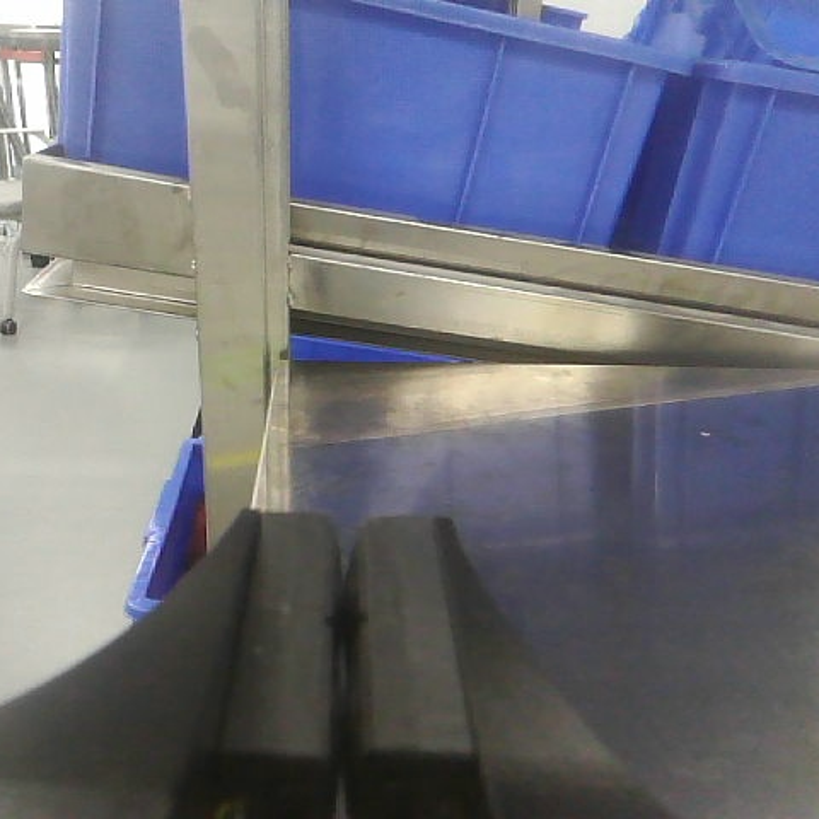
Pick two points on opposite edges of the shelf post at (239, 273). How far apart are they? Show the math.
Actual size: about 6.4 cm
Endpoints: (196, 274), (287, 272)
Size in pixels = sqrt((287 - 196)^2 + (274 - 272)^2) = 91 px
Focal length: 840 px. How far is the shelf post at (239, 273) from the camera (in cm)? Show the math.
Depth = focal length * actual size / size in pixels = 840 * 6.4 / 91 = 59.1 cm
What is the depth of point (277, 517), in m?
0.115
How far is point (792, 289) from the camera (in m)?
0.647
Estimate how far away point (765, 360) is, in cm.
62.8
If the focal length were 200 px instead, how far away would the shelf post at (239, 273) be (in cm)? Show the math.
Depth = focal length * actual size / size in pixels = 200 * 6.4 / 91 = 14.1 cm
